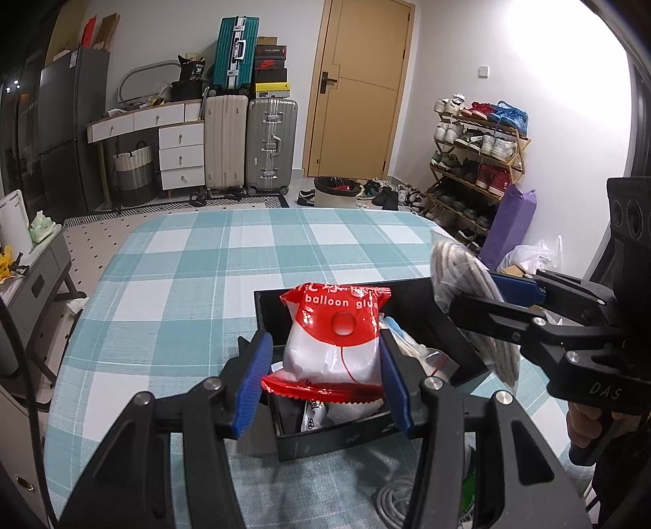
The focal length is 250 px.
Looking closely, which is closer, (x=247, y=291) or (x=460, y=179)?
(x=247, y=291)

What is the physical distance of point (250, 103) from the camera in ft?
4.522

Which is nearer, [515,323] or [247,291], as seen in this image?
[515,323]

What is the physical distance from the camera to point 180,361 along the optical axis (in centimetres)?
20.1

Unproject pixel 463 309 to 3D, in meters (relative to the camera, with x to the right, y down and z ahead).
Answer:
(0.071, 0.020, 0.112)

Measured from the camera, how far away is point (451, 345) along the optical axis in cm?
20.9

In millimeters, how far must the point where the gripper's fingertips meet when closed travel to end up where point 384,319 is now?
125

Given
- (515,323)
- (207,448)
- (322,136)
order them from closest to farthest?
(207,448)
(515,323)
(322,136)

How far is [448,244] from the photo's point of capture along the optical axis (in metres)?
0.126

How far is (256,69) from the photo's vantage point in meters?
1.296

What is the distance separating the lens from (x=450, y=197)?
4.892 ft

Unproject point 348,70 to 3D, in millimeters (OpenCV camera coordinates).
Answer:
(219, -1818, 1722)

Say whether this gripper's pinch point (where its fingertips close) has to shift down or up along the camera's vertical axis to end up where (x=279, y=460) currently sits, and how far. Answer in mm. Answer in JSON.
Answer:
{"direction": "down", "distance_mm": 103}

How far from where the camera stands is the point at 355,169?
239.7 cm

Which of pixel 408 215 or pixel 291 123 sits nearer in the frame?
pixel 408 215

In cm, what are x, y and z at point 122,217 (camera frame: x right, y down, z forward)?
(-143.7, -38.0, 132.3)

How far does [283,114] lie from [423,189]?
1.396 meters

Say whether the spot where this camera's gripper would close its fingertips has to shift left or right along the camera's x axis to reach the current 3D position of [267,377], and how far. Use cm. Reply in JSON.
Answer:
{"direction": "left", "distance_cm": 2.5}

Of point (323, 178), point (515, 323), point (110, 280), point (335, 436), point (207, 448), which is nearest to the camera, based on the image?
point (207, 448)

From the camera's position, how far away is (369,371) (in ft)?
0.342

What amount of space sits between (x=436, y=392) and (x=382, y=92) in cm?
262.0

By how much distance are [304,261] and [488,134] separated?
4.824 ft

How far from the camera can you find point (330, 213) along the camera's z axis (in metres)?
0.533

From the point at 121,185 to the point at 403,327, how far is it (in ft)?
6.737

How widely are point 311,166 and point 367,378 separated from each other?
2.390 m

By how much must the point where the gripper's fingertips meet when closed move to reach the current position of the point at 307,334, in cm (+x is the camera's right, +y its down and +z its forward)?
(-0.7, -0.6, -1.9)

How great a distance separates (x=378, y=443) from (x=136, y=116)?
201.1 cm
